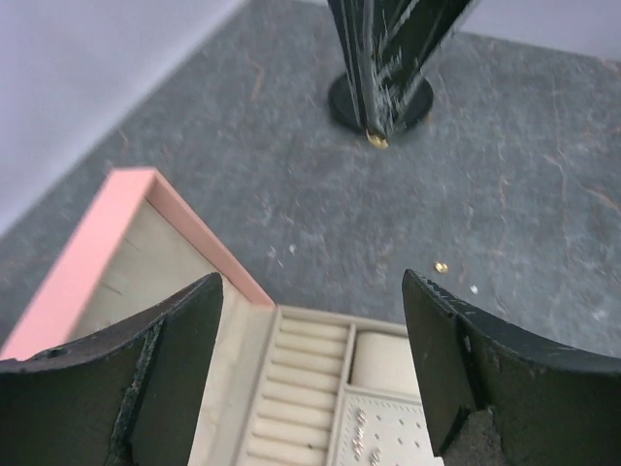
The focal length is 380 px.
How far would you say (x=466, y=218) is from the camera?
0.447 m

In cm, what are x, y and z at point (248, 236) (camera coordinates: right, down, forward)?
(-8.0, 0.3, 45.6)

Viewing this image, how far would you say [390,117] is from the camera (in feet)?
0.545

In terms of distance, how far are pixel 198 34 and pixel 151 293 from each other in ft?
2.087

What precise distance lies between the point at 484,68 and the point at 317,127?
0.939ft

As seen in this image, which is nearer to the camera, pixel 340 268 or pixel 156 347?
pixel 156 347

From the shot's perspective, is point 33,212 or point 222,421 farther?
point 33,212

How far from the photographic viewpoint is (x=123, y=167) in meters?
0.530

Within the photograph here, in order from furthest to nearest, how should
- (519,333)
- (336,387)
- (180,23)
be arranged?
(180,23) > (336,387) > (519,333)

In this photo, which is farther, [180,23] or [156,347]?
[180,23]

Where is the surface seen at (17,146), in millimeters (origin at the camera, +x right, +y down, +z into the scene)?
(-391, -116, 494)

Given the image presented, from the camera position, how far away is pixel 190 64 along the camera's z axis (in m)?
0.649

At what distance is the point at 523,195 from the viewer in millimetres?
459

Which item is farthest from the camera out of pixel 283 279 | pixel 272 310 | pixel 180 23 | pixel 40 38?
pixel 180 23

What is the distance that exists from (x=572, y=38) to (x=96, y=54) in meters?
0.747

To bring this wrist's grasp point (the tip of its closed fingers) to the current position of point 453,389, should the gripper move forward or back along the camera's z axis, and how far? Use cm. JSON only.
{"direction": "back", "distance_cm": 5.4}

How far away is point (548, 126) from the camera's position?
51.7 centimetres

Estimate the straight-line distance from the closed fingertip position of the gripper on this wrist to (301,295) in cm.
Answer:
26.6

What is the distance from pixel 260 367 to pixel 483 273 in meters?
0.259

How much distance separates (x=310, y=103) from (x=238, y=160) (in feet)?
0.484

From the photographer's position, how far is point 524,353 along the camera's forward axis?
7.2 centimetres

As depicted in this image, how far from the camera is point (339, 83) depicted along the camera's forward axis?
566mm

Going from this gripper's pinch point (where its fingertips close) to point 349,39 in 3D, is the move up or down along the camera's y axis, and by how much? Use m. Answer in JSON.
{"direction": "up", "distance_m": 0.100}

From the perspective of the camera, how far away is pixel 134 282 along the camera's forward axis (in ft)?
0.655

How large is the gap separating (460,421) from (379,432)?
0.202 metres

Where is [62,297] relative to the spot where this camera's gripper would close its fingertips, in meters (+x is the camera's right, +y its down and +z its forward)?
(-0.103, 0.008, 0.007)

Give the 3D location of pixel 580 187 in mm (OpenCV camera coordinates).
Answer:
(323, -57, 460)
